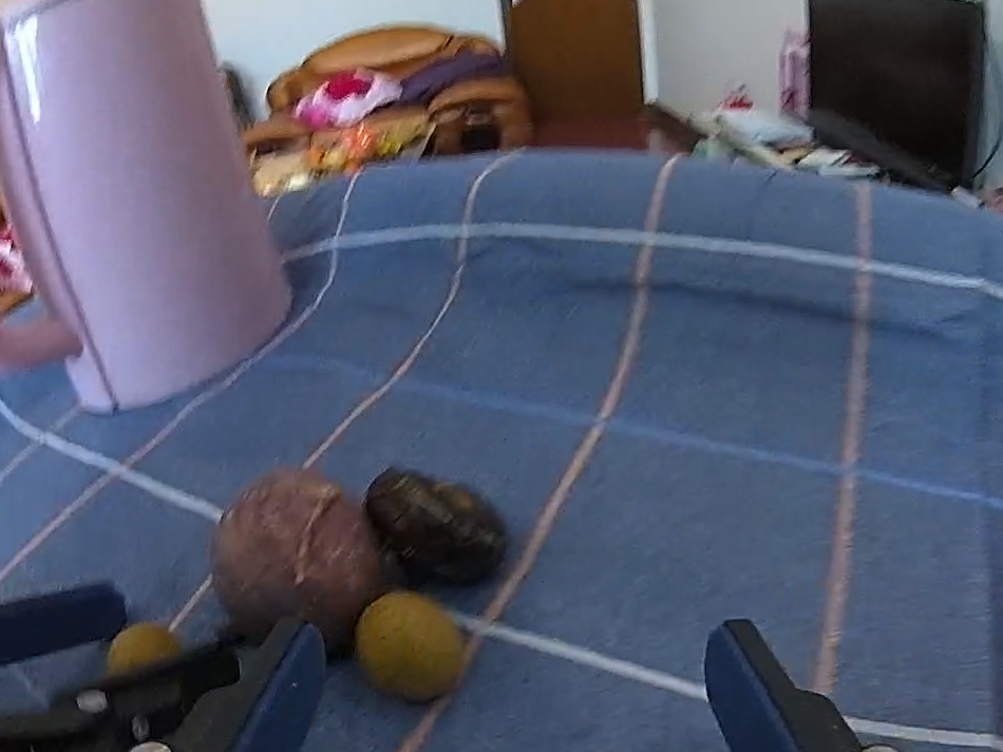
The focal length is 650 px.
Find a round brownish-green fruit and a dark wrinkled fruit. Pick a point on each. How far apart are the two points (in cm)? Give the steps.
Round brownish-green fruit: pixel (407, 636), depth ~ 14.7 cm
Dark wrinkled fruit: pixel (436, 527), depth ~ 16.6 cm
Gap in the image plane ~ 2.4 cm
Depth gap = 16.6 - 14.7 = 1.9 cm
Total distance = sqrt(gap in the image plane**2 + depth gap**2) = sqrt(2.4**2 + 1.9**2) = 3.1 cm
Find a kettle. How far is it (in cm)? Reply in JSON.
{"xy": [95, 88], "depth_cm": 19.9}
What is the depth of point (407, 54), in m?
3.099
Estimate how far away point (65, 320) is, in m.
0.253
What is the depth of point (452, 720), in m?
0.150
